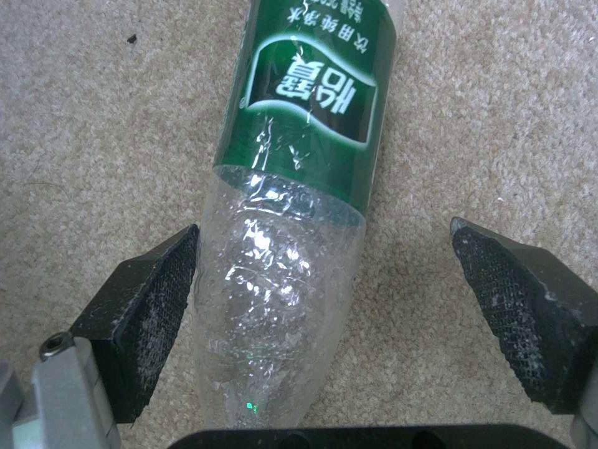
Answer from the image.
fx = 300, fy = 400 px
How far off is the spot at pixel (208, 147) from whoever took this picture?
157mm.
